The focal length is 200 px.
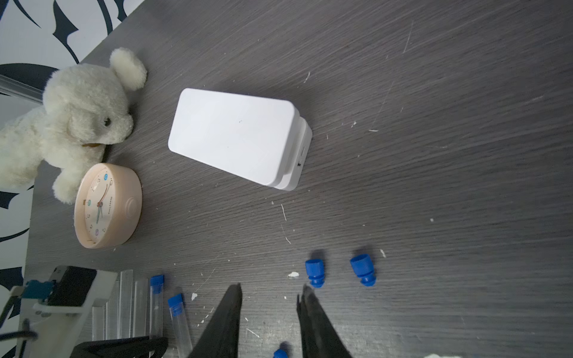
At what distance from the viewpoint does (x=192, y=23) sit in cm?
32.5

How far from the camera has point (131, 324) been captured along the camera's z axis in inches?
11.27

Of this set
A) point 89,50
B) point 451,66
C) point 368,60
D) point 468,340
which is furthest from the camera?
point 89,50

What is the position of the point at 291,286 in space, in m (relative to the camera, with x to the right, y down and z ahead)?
(0.015, 0.099, 0.199)

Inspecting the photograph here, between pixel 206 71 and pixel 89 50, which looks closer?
pixel 206 71

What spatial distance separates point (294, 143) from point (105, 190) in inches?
12.02

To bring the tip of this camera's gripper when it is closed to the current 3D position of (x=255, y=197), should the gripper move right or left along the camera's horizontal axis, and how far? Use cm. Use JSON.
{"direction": "left", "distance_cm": 2.5}

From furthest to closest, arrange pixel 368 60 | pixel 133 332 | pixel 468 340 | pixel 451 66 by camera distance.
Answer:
pixel 133 332 > pixel 368 60 > pixel 451 66 > pixel 468 340

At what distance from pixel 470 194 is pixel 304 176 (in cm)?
12.9

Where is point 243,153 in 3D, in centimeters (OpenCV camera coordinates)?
(-2.9, -2.2, 17.5)

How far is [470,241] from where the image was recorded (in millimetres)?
142

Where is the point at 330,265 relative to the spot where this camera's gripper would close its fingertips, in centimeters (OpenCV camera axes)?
(4.9, 2.3, 8.9)

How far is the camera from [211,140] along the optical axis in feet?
0.635

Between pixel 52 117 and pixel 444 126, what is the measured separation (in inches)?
17.73

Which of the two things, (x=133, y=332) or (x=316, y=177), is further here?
(x=133, y=332)

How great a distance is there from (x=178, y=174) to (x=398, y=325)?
298mm

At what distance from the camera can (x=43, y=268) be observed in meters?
0.457

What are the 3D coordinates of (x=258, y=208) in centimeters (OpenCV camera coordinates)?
(-2.1, 3.0, 22.7)

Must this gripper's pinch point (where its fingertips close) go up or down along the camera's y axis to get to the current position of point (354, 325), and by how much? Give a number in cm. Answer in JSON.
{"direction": "down", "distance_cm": 6.4}

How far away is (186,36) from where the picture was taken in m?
0.329

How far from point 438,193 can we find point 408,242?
0.137 feet

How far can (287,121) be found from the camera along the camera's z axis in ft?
0.524

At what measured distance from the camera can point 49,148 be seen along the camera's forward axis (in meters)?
0.307

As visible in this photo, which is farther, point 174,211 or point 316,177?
point 174,211

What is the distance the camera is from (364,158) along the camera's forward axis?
182 mm

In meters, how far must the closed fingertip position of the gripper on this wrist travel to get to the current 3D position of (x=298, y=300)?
0.117

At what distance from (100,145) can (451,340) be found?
513 mm
